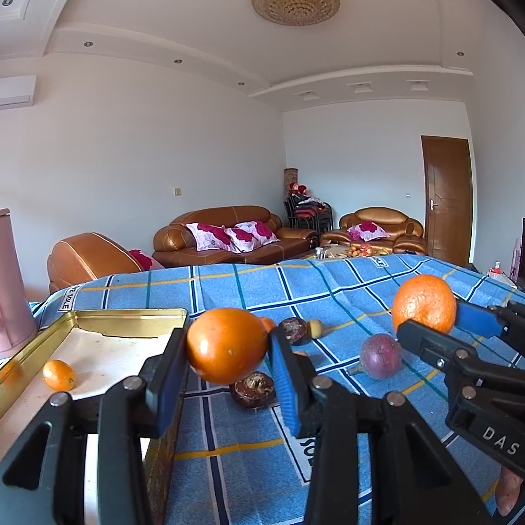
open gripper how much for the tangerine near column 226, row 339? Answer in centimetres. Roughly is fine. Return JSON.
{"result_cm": 4}

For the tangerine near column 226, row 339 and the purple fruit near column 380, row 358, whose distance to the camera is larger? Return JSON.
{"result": "purple fruit"}

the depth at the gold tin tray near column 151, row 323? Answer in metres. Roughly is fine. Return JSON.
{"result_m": 0.34}

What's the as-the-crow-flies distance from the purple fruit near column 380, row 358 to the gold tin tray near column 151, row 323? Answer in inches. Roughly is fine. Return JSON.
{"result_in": 11}

